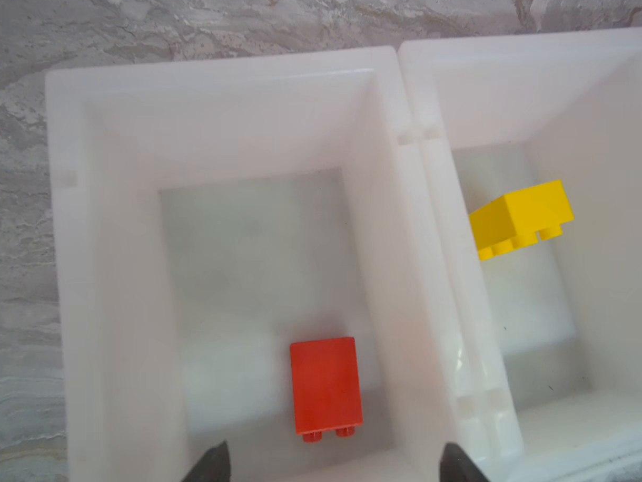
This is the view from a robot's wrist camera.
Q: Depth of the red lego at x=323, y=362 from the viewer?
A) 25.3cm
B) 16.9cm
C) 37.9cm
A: B
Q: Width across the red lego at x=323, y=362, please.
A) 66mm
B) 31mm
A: B
